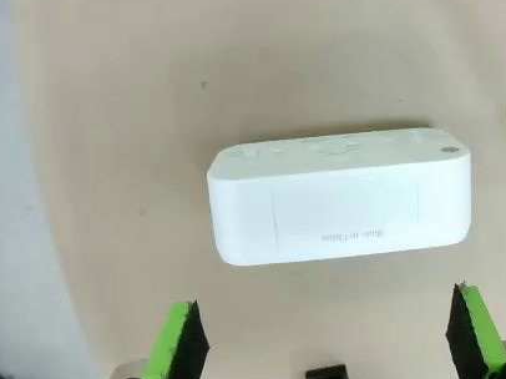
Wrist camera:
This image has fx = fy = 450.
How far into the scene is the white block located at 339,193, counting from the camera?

21.2 centimeters

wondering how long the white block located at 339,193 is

13.0 centimeters

